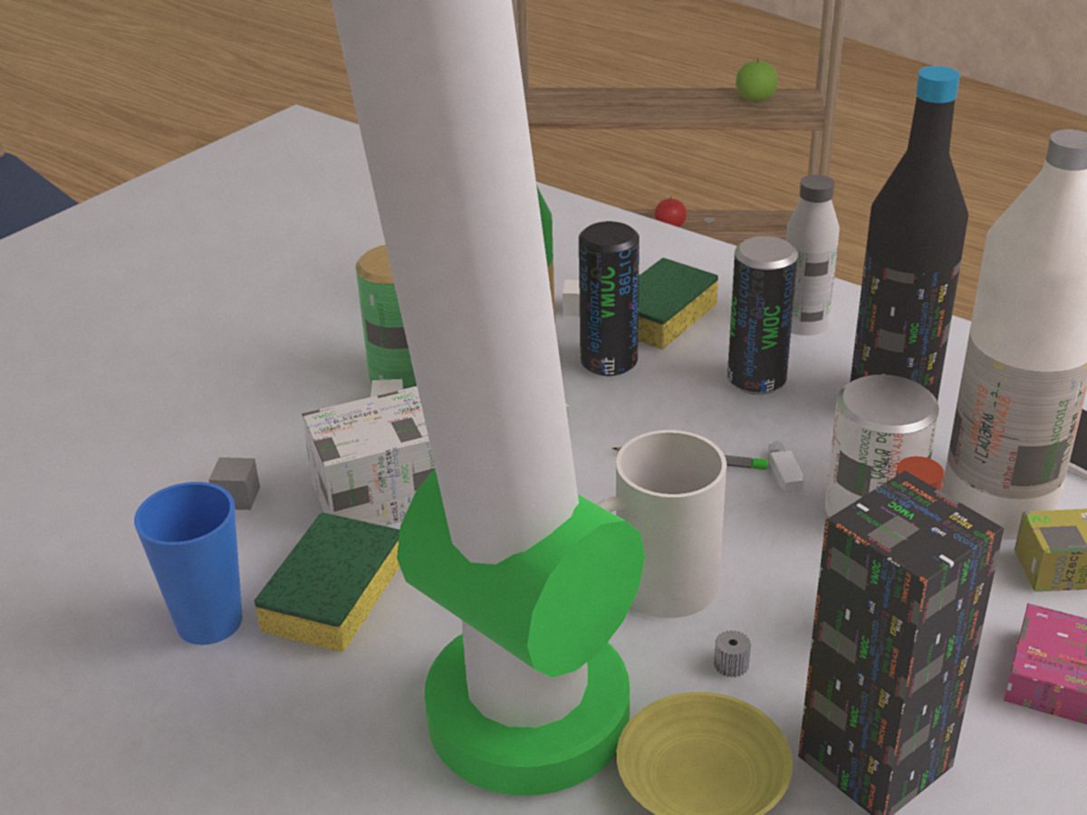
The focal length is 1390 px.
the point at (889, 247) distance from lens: 43.2 inches
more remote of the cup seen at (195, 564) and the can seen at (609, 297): The can
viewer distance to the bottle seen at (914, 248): 42.8 inches
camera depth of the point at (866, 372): 46.2 inches
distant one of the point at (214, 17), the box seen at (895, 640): The point at (214, 17)
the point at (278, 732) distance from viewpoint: 36.5 inches
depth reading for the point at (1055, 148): 36.1 inches
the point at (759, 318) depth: 46.5 inches
